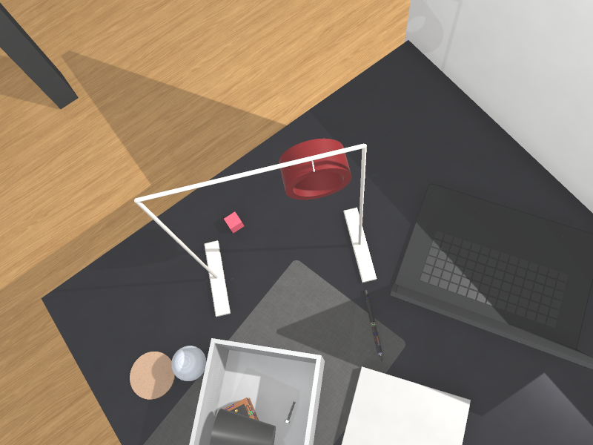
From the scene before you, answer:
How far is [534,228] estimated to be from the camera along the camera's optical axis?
3.446 feet

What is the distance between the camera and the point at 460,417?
939 mm

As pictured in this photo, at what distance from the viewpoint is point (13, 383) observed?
5.813ft

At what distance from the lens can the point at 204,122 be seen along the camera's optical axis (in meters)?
2.044

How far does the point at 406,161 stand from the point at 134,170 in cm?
122.5

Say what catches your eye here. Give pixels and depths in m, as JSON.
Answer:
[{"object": "ball", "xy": [188, 363], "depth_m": 0.975}, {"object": "pen", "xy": [373, 324], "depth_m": 1.020}]

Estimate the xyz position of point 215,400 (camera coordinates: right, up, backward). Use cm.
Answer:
(-15.3, -33.6, -97.9)

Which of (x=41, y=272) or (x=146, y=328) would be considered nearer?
(x=146, y=328)

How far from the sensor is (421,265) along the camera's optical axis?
1.048 meters

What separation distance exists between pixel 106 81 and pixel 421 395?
1.818m

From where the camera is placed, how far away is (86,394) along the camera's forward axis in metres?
1.735

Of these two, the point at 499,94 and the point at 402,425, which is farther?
the point at 499,94

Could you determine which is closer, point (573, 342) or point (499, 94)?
point (573, 342)

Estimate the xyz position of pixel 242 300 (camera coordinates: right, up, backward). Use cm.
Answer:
(-11.3, -16.1, -107.3)

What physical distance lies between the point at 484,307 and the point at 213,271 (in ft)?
1.801

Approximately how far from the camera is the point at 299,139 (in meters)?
1.185

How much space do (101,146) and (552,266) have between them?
5.545ft

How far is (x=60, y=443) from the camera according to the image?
5.548 feet
